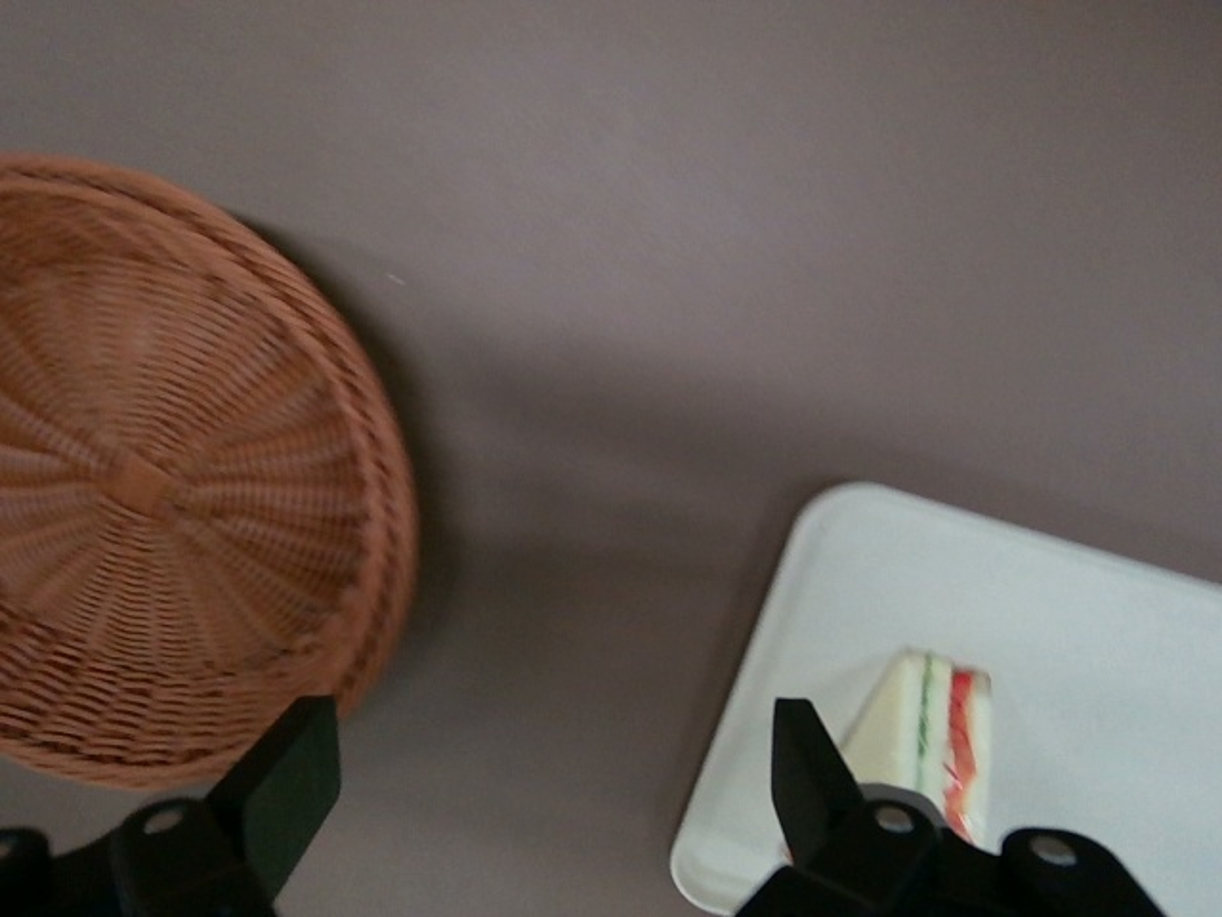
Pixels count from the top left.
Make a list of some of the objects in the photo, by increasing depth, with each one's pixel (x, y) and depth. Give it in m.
brown wicker basket: [209, 512]; 0.370 m
white tray: [1106, 669]; 0.390 m

